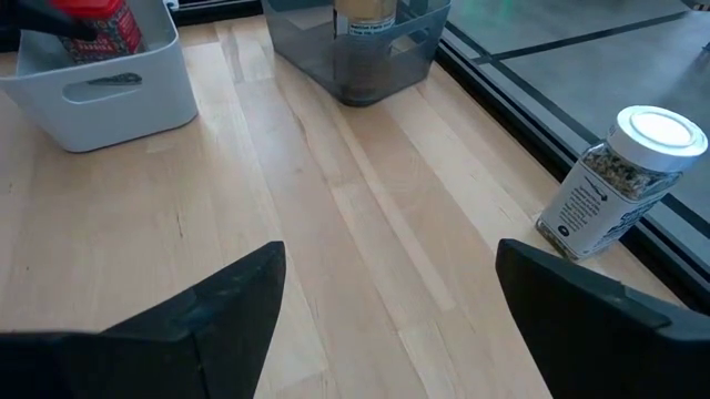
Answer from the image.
Operator: In a horizontally flipped copy of this photo, is the red-lidded spice packet @ [119, 20] to the right or left of the white-capped jar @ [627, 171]?
Robot: Right.
Operator: When the red-lidded spice packet @ [119, 20] is pulled away from the white-capped jar, which side of the red-lidded spice packet @ [119, 20] goes last, right or left?
Robot: Right.
Operator: A scanner reads this picture one horizontal line at a time, beginning with the top line. Which of the red-lidded spice packet @ [119, 20] or the lid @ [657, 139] does it reach first?
Robot: The red-lidded spice packet.
Operator: With the camera turning rightward, would whatever is at the centre of the current view leave the shot later or earlier than the lid?
Robot: Earlier.
